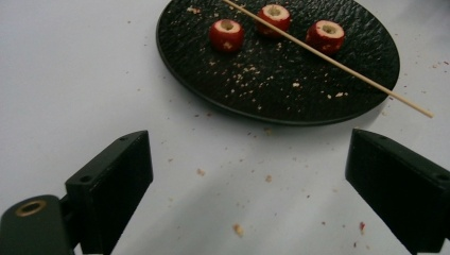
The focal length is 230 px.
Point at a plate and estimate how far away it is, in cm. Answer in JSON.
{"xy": [255, 100], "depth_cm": 16.3}
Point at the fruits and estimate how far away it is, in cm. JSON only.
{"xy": [226, 35], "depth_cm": 18.9}
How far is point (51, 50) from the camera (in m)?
0.206
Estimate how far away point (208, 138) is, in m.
0.163
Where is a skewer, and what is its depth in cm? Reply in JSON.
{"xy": [371, 82], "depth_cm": 17.1}
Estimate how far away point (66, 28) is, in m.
0.225
